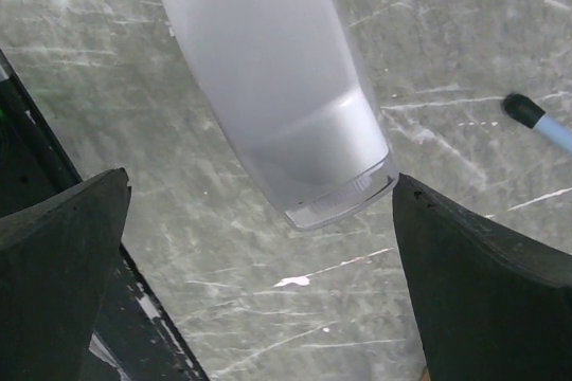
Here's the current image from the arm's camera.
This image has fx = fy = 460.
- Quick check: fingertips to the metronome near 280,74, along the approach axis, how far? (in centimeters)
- Roughly 1.0cm
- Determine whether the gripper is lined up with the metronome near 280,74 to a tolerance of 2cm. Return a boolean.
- False
